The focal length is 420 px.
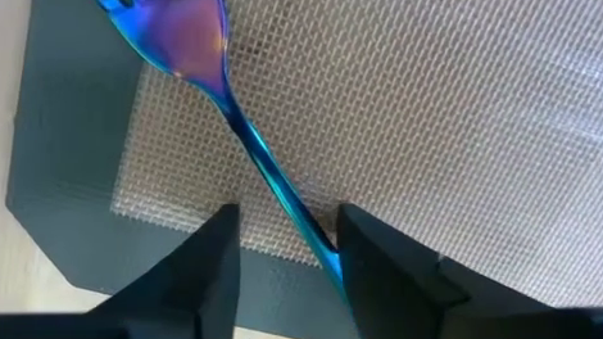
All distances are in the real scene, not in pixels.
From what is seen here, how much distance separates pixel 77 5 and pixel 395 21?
0.069 metres

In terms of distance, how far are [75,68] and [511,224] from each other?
11.6cm

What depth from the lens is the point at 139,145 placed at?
0.323 ft

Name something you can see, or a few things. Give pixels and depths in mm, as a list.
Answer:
- woven mat (466, 80): 100 mm
- iridescent blue-purple fork (191, 22): 85 mm

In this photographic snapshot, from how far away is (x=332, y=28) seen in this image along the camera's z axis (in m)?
0.092

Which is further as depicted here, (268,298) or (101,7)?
(268,298)

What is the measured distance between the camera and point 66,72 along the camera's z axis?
0.291ft

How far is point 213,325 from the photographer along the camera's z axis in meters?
0.069

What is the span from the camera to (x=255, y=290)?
12.0cm

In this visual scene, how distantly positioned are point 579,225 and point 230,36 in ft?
0.342

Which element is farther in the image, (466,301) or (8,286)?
(8,286)

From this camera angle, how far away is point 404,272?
0.072 meters

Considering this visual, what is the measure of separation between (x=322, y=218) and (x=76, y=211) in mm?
65

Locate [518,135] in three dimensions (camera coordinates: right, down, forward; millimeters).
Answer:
(53, -8, 107)

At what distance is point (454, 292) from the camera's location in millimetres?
66

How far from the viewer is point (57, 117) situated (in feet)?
0.304

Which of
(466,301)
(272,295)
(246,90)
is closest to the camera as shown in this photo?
(466,301)

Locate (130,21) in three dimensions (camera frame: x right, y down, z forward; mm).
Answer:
(-36, -31, 84)
